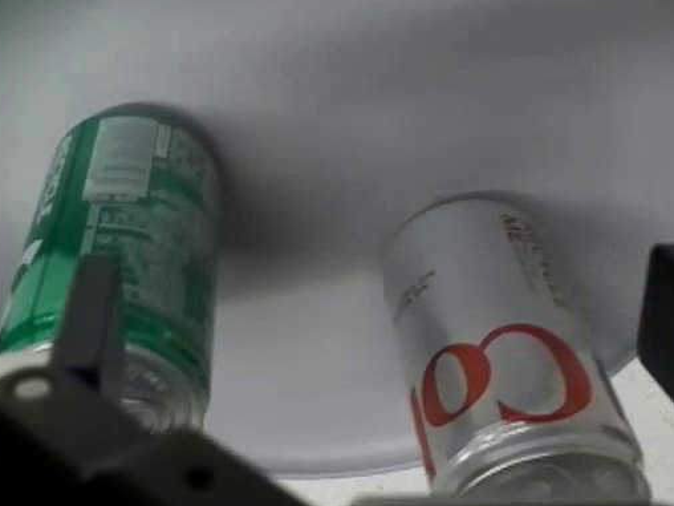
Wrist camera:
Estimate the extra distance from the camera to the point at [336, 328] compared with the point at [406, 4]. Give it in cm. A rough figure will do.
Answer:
9
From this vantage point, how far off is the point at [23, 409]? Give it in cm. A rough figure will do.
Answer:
11
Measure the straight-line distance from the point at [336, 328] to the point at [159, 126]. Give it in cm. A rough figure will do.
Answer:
11
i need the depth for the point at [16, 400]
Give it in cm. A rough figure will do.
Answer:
11
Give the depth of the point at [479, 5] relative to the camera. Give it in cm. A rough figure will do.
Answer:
29
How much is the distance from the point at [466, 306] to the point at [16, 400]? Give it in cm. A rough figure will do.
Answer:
20
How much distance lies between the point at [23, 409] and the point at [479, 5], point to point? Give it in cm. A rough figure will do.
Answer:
22
